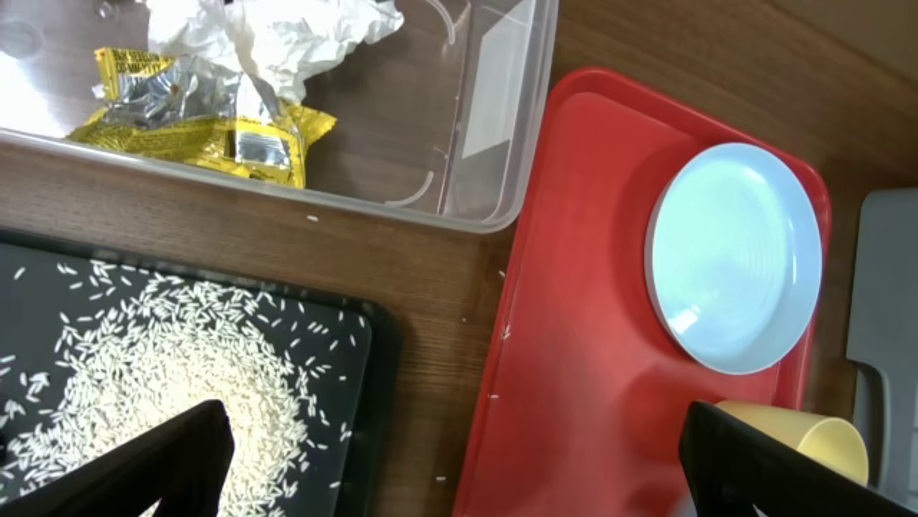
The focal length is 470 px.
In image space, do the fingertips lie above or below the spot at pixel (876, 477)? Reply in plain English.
In the picture, the fingertips are above the spot at pixel (876, 477).
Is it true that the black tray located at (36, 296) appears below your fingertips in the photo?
No.
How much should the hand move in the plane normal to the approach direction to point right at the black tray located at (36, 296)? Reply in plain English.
The sideways and vertical offset from the gripper's axis to the black tray located at (36, 296) is 21.6 cm left and 4.8 cm down.
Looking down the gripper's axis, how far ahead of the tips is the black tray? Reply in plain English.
The forward distance from the fingertips along the gripper's pointing direction to the black tray is 13.2 cm.
